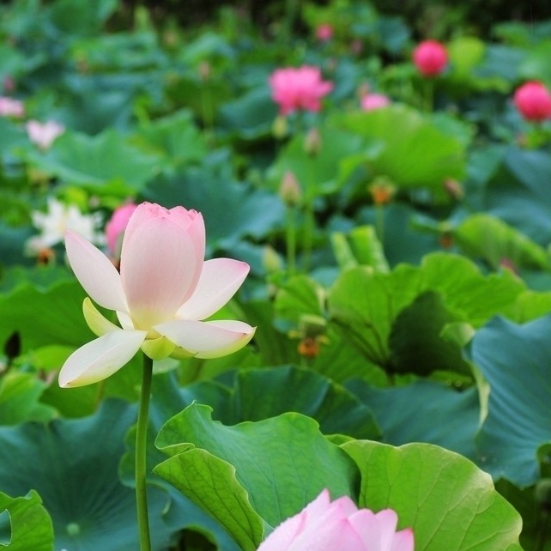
the white lotus petal near (100, 358) z-depth: 4.8 feet
the large green lotus leaf near (251, 468) depth estimate: 5.3 feet
pixel (265, 451)/pixel (6, 477) farther from lens: pixel (6, 477)
farthest of pixel (21, 406) and the pink lotus flower near (154, 296): pixel (21, 406)
estimated depth of pixel (144, 308): 4.8 feet
Distance (the large green lotus leaf near (251, 468), pixel (21, 406)): 2.1 feet
